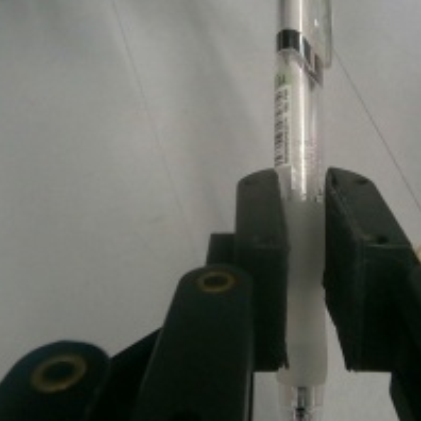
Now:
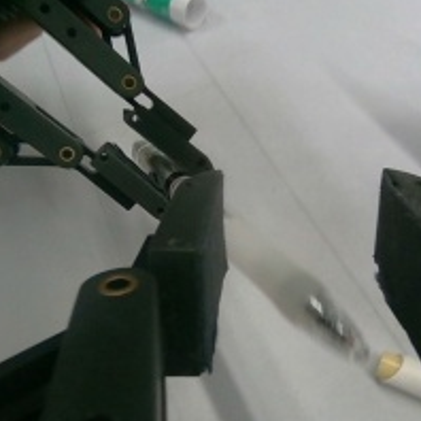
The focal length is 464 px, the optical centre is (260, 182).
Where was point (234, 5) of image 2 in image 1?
out of view
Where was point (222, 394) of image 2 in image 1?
hidden
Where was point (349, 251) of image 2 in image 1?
[398, 139]
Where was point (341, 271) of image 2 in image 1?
[386, 158]
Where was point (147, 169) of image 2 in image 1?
moved
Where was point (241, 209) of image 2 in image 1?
hidden
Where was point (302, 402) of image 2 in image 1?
hidden
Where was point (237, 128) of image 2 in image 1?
out of view
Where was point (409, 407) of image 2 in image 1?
out of view
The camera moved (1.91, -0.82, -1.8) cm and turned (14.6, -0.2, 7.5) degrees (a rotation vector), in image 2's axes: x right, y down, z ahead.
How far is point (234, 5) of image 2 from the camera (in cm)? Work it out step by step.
Same point in image 1: out of view, so can't triangulate
Depth ≈ 35.3 cm
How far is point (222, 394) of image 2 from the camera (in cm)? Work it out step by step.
Same point in image 1: hidden, so can't triangulate
Depth ≈ 18.5 cm
